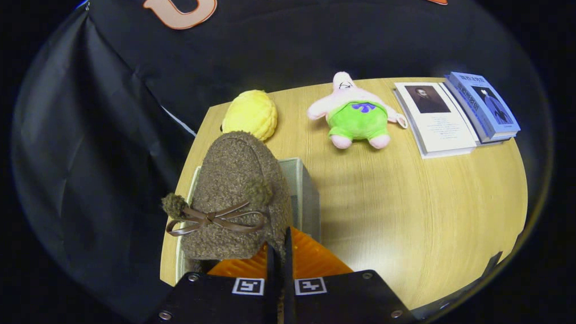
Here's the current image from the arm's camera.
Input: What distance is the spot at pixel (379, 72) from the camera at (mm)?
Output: 543mm
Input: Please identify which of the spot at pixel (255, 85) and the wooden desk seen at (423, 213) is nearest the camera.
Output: The wooden desk seen at (423, 213)
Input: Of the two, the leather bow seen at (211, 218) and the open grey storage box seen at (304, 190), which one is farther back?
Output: The open grey storage box
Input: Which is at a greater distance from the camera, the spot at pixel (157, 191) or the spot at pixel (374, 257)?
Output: The spot at pixel (157, 191)
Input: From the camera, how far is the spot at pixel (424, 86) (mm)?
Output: 411mm
